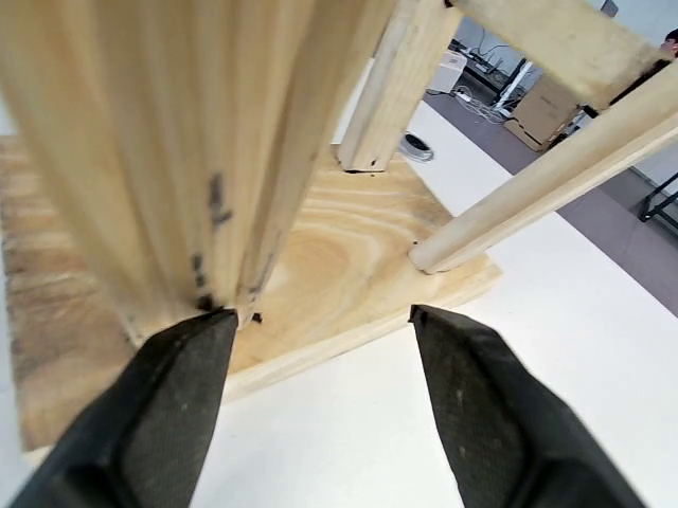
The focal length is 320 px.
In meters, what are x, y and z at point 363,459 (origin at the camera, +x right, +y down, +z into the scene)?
(0.014, 0.084, 0.149)

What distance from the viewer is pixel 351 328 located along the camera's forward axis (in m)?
0.16

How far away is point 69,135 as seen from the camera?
52 millimetres

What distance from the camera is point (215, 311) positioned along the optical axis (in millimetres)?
89

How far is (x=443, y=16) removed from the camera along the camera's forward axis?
18.7 cm

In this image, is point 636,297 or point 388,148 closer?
point 388,148

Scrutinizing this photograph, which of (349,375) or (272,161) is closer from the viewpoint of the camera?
(272,161)

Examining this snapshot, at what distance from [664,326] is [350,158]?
1.196 feet

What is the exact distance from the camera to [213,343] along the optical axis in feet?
0.27

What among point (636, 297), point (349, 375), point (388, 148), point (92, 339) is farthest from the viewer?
point (636, 297)

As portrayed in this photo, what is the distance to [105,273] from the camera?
0.07m

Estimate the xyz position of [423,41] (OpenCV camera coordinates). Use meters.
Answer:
(0.054, -0.145, 0.196)

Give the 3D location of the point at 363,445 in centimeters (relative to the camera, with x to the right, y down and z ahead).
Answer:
(1.4, 7.9, 15.3)

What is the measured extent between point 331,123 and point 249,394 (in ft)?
0.40

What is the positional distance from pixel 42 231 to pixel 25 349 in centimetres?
5.4

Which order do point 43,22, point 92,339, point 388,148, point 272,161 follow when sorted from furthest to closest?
point 388,148 → point 92,339 → point 272,161 → point 43,22

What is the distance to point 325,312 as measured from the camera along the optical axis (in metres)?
0.16

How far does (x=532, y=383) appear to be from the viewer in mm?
61

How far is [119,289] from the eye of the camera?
0.262 feet

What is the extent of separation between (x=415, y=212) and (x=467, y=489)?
0.20 meters

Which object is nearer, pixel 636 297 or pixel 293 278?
pixel 293 278

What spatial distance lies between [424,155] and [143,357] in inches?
14.25
